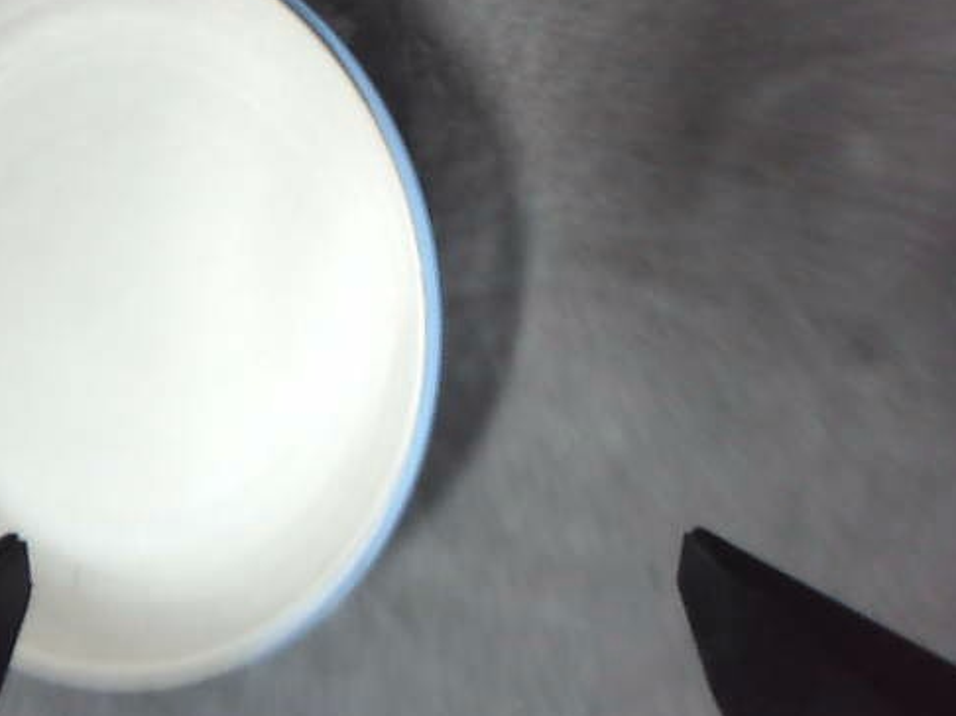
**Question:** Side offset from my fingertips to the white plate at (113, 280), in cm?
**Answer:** left 7.0 cm

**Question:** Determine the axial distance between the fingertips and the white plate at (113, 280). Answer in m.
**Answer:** 0.142 m

